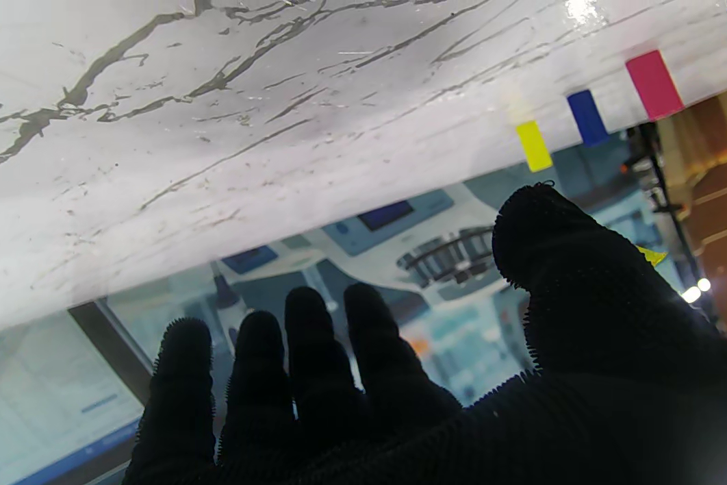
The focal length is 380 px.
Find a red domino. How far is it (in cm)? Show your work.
Location: (648, 70)
Opposite edges: (638, 92), (671, 78)
Size in the image = √((671 - 638)² + (92 - 78)²) = 36 px
True size ≈ 2.3 cm
Depth = focal length · true size / size in the image = 380 · 2.3 / 36 = 24.3 cm
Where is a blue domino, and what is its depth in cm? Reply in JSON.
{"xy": [591, 125], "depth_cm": 29.4}
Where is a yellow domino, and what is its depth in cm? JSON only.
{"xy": [539, 158], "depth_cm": 34.6}
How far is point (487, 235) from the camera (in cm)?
86.1
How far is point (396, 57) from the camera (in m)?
0.128
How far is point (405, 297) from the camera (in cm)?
75.5
